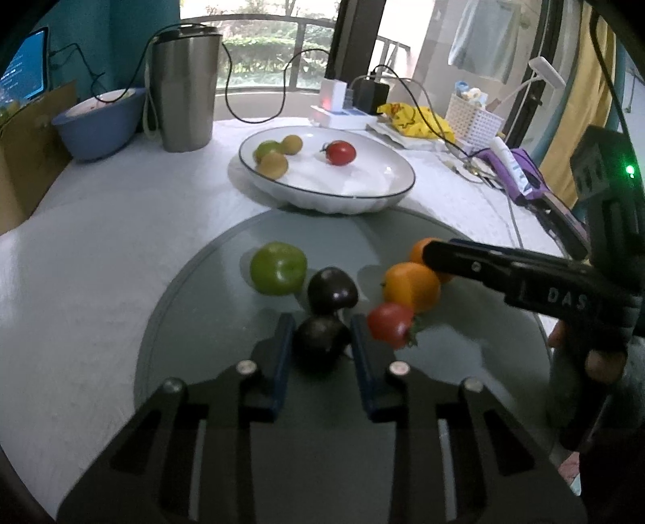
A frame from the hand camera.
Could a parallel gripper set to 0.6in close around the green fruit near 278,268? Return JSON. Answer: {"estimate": false}
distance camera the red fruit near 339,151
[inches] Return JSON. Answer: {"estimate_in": 9.6}
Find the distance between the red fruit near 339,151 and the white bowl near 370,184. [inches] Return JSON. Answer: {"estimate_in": 1.9}
